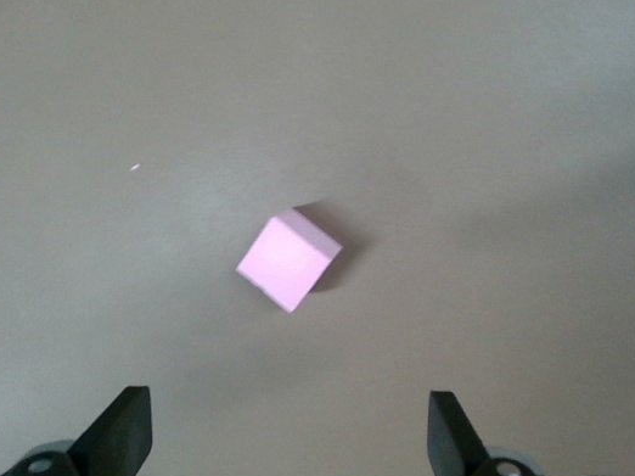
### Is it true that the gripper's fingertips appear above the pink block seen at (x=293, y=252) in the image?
no

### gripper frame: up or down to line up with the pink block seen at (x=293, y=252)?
up

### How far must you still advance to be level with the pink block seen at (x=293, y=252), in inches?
9.4 in

